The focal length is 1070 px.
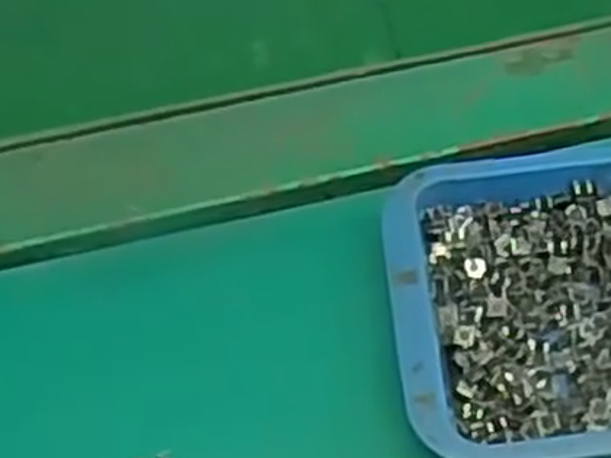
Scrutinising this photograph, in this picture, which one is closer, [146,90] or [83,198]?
[83,198]

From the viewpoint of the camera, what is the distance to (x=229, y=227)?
1.328 ft

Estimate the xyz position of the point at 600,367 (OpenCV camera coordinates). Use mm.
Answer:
(94, 44, 336)

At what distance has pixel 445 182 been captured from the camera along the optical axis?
37.8 cm

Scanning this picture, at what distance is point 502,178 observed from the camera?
0.380 meters

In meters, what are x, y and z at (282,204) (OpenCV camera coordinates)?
(-0.008, -0.009, 0.404)

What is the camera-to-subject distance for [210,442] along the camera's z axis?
34.8 cm

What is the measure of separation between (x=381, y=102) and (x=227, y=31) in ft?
0.305

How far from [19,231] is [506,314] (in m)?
0.181

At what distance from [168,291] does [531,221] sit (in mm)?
132

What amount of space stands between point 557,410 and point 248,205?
142mm

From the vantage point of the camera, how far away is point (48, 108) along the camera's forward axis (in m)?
0.461

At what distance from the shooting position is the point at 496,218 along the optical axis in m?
0.374

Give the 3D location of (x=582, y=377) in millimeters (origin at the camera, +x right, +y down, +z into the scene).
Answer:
(88, 47, 335)

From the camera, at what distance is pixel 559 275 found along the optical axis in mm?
361

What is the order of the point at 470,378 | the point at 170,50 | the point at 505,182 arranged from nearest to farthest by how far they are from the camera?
1. the point at 470,378
2. the point at 505,182
3. the point at 170,50

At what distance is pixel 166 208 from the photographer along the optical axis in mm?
406

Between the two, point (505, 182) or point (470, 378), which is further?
point (505, 182)

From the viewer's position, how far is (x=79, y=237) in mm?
406

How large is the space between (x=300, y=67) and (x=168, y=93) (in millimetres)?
57

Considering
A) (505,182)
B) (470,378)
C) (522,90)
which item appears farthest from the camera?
(522,90)

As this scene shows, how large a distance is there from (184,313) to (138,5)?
174mm

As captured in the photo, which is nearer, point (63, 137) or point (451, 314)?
point (451, 314)
